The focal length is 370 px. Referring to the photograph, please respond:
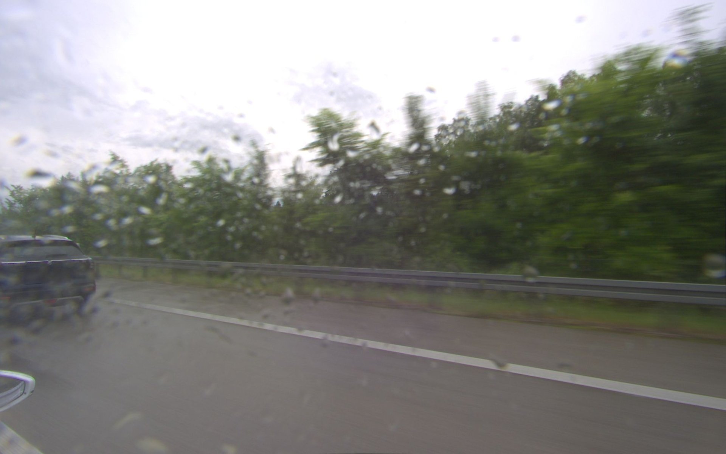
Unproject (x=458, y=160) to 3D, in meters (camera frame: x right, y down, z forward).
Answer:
(2.72, -2.01, 10.64)

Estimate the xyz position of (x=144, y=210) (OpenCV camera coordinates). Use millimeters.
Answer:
(-11709, -1202, 19851)

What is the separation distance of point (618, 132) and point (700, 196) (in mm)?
2009

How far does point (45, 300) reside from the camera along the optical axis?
5.52 metres

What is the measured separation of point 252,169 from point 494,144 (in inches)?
419

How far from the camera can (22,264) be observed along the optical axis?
5.30 meters

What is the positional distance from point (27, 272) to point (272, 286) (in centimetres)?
633

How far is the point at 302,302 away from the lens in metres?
8.95

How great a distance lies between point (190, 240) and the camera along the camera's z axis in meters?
15.7

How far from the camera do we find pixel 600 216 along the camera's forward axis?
30.4 ft

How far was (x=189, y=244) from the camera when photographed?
1699cm

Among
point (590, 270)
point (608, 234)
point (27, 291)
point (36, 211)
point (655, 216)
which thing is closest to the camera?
point (27, 291)

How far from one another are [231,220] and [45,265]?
34.7 ft

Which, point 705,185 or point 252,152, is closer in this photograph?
point 705,185

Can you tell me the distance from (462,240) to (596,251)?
342cm

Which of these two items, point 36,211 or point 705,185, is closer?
point 705,185

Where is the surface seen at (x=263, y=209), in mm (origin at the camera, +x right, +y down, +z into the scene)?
(-4299, -990, 15934)

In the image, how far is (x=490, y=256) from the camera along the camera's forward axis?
10.1m

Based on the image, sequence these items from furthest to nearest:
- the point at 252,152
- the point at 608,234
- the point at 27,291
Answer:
the point at 252,152
the point at 608,234
the point at 27,291

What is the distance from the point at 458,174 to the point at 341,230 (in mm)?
3922

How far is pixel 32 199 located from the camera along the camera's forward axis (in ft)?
94.8

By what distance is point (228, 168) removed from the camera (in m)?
16.3

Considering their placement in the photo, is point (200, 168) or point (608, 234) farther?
point (200, 168)
